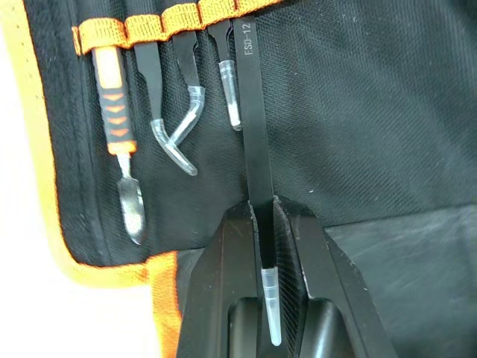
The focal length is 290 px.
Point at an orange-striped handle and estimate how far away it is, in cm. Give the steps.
Location: (106, 57)
Opposite edges: (105, 47), (123, 153)
Span in pixels = sqrt((123 - 105)**2 + (153 - 47)**2) = 108 px
True span ~ 3.8 cm
Distance = focal length * true span / span in pixels = 290 * 3.8 / 108 = 10.2 cm
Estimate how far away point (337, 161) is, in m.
0.106
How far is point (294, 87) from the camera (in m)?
0.106
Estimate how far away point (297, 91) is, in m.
0.106
